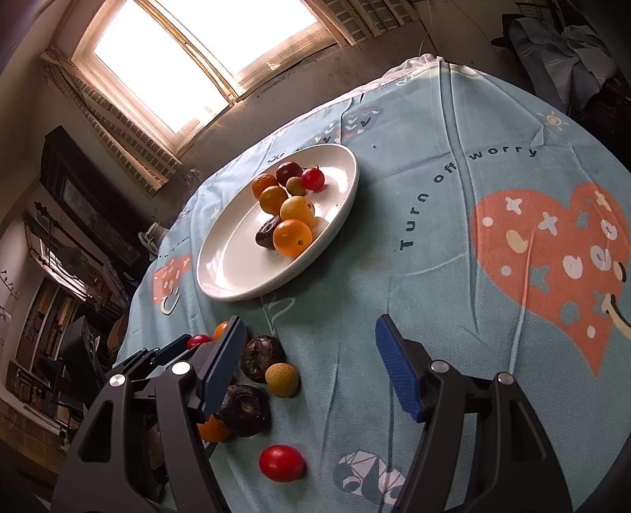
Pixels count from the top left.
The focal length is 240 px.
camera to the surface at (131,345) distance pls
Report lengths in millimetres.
I'd estimate 363 millimetres.
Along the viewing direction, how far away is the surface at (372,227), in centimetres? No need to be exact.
I'd estimate 21 centimetres.
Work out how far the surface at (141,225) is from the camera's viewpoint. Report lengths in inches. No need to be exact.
56 inches, roughly.
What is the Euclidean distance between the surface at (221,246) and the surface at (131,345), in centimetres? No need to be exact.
Somewhere around 29 centimetres.
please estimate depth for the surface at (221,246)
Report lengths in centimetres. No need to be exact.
That's 36 centimetres.
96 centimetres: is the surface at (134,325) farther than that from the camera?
nope
